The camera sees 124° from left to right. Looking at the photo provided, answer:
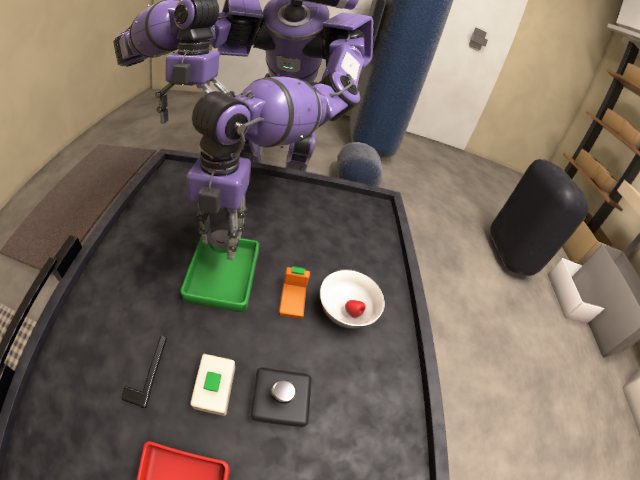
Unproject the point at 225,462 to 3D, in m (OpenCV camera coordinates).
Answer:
(-0.144, 0.339, 0.347)

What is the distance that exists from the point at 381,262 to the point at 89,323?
2.340ft

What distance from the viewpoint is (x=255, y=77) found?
7.409ft

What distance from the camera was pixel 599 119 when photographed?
1553 millimetres

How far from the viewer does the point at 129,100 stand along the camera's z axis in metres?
2.079

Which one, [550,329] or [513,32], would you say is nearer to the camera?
[550,329]

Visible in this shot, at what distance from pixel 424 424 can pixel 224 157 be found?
596 mm

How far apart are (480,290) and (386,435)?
1099mm

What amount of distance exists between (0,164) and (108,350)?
154.7cm

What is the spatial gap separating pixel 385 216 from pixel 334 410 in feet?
1.994

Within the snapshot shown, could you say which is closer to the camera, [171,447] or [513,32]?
[171,447]

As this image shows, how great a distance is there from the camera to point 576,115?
6.983 ft

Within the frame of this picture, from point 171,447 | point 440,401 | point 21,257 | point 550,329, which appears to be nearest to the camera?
point 171,447

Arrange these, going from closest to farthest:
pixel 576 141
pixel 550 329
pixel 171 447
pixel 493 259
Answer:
pixel 171 447 → pixel 550 329 → pixel 493 259 → pixel 576 141

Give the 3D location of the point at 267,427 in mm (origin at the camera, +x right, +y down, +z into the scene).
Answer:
(-90, 320, 431)

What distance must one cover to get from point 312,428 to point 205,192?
43.1 cm

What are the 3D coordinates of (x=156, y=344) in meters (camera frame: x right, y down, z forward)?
(-0.313, 0.200, 0.484)

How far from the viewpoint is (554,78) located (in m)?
1.954

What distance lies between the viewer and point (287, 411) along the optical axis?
0.435m

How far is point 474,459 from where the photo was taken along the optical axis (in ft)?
2.383

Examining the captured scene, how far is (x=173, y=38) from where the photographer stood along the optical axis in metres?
0.443

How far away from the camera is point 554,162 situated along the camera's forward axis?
2505 millimetres

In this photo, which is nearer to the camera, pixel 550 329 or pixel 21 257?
pixel 21 257
